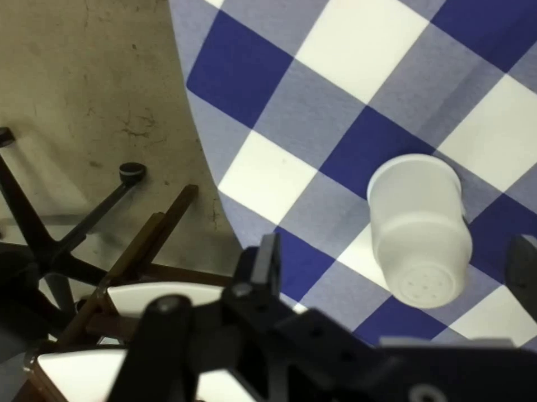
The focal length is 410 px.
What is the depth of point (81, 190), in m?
1.218
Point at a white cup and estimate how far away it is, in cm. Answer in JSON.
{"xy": [422, 239], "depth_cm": 15.8}
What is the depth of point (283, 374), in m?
0.095
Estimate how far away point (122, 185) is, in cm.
111.1
